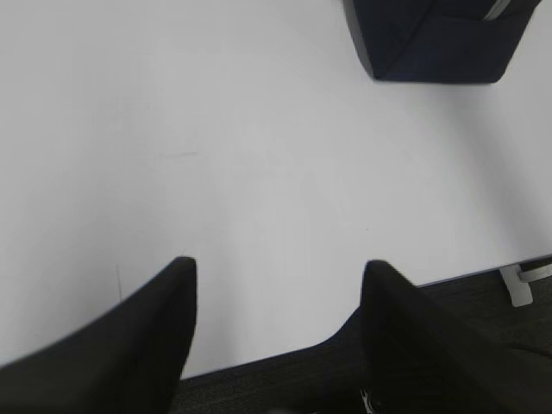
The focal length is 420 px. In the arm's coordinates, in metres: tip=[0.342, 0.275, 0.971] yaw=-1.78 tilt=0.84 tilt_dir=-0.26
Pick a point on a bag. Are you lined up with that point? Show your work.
Bag: pixel (418, 40)
Going straight down, the gripper lands at: (254, 398)
Error right in the image ≈ 0.130 m
Error up in the image ≈ 0.267 m
Image right, in the arm's axes = (cos(yaw), sin(yaw)) = (cos(-1.78), sin(-1.78)) = (-0.208, -0.978)
Image up, in the arm's axes = (-sin(yaw), cos(yaw)) = (0.978, -0.208)
Move = error right × image right + error up × image up = 0.130 × (-0.208, -0.978) + 0.267 × (0.978, -0.208) = (0.234, -0.183) m
Goal = tip + move = (0.342, 0.275) + (0.234, -0.183) = (0.576, 0.092) m
Length of the move = √(0.234² + (-0.183)²) = 0.297 m
Lined up (within 0.02 m)? 0.297 ≥ 0.02, so no
